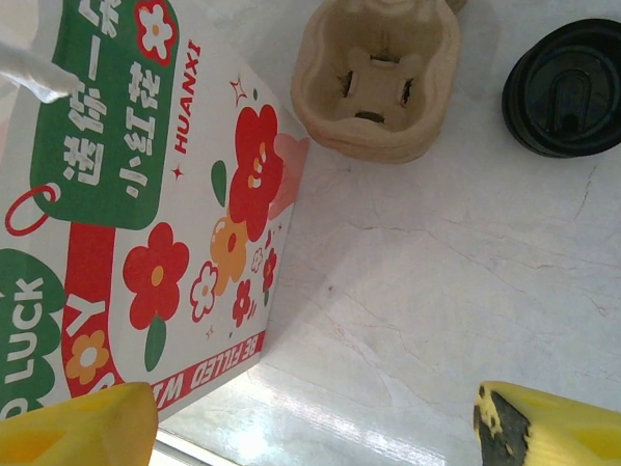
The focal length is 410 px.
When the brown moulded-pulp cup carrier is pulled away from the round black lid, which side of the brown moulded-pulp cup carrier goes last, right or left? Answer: Right
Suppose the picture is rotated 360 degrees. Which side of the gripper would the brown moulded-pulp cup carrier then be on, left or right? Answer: Right
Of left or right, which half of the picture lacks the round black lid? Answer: Left
